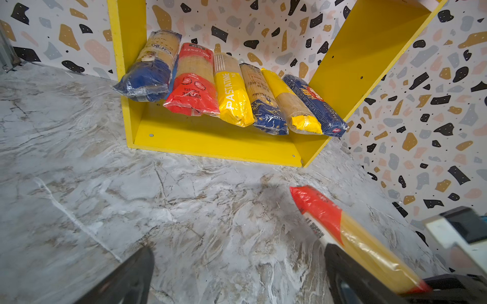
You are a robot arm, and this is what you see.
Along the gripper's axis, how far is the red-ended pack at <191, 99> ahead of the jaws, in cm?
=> 23.0 centimeters
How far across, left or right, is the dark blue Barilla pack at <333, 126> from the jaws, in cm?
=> 22.9 centimeters right
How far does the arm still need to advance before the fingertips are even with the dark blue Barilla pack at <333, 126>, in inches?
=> 13.2 inches
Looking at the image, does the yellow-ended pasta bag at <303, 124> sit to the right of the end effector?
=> yes
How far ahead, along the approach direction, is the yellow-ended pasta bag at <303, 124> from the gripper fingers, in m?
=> 0.304 meters
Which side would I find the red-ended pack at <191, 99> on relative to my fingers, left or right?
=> left
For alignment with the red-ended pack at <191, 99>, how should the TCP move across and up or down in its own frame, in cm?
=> 7.6 centimeters left, 4.6 centimeters up
